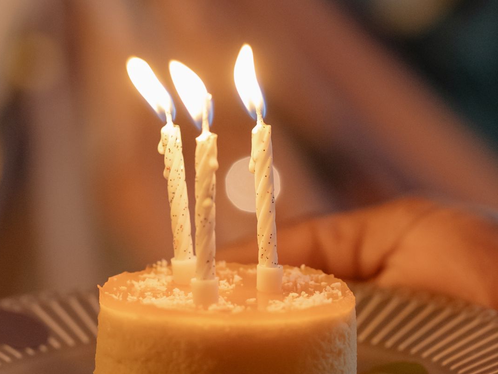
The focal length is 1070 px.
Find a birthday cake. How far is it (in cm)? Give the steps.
Pixel: (225, 359)
Endpoints: (96, 364), (354, 355)
Apparent span = √((354 - 96)² + (364 - 355)²) = 258 px
Physical span ≈ 7.9 cm
Depth = focal length × physical span / apparent span = 1070 × 7.9 / 258 = 32.8 cm
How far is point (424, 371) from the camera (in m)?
0.377
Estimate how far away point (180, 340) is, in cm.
32.3
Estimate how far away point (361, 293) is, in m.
0.438
